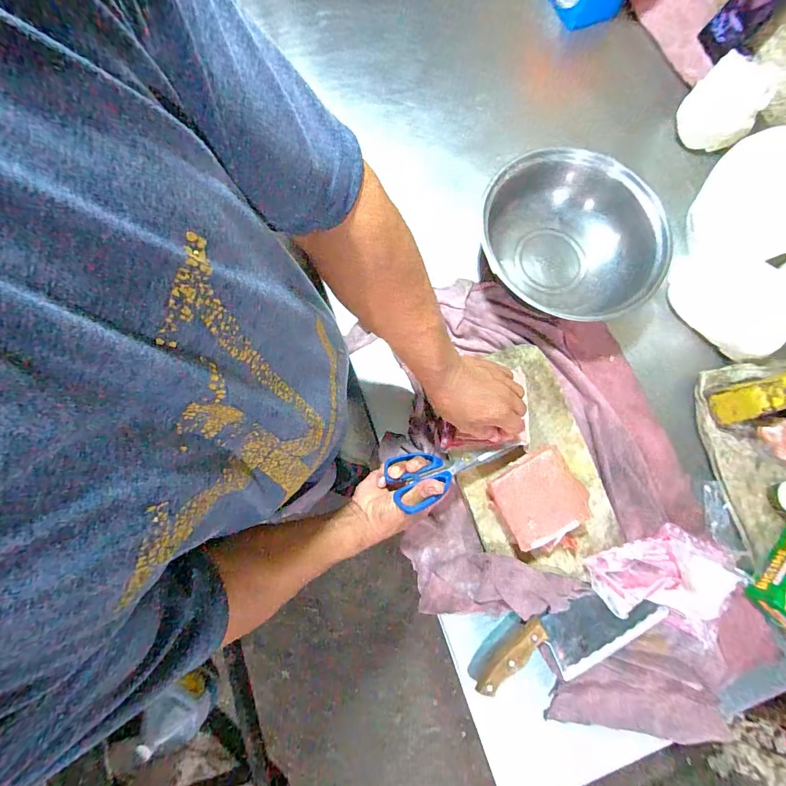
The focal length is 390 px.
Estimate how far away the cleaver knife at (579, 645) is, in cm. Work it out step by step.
Opposite edges: (468, 666), (667, 615)
Real span across the line of sight ~ 27.5 cm
Apparent span = sqrt((667 - 468)**2 + (666 - 615)**2) = 205 px
Depth = focal length * real span / apparent span = 390 * 27.5 / 205 = 52.3 cm
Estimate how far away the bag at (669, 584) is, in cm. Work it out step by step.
Opposite edges: (592, 556), (720, 616)
Real span across the line of sight ~ 19.3 cm
Apparent span = sqrt((720 - 592)**2 + (616 - 556)**2) = 141 px
Depth = focal length * real span / apparent span = 390 * 19.3 / 141 = 53.4 cm
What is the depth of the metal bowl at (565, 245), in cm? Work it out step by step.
Opposite edges: (483, 234), (672, 234)
Real span across the line of sight ~ 29.7 cm
Apparent span = 672 - 483 = 189 px
Depth = focal length * real span / apparent span = 390 * 29.7 / 189 = 61.3 cm
